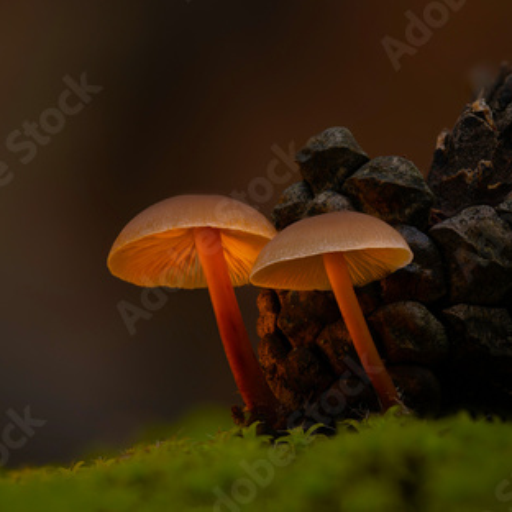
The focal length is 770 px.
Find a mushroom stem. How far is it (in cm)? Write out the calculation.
Location: (233, 327)
Endpoints: (201, 228), (271, 424)
Apparent size = √((271 − 201)² + (424 − 228)²) = 208 px
True size ≈ 2.8 cm
Distance from the camera = focal length × true size / apparent size = 770 × 2.8 / 208 = 10.4 cm
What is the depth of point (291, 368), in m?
0.098
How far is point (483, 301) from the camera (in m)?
0.090
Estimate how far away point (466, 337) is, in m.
0.088
